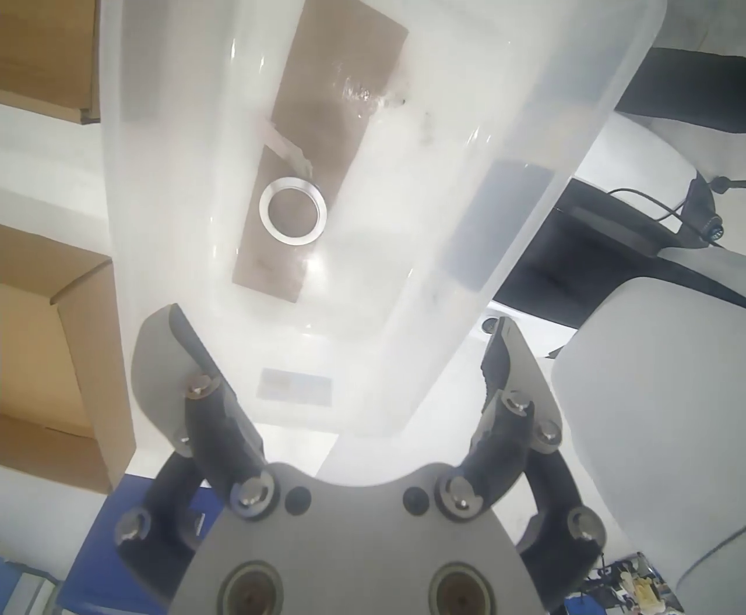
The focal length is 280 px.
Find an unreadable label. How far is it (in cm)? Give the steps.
Position in the image: (295, 386)
Edges: (293, 403), (297, 372)
Apparent size = sqrt((297 - 293)^2 + (403 - 372)^2) = 31 px
True size: about 2.6 cm
Distance = focal length * true size / apparent size = 280 * 2.6 / 31 = 23.5 cm
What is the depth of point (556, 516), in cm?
6.6
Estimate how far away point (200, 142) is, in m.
0.193
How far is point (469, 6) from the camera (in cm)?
15.8
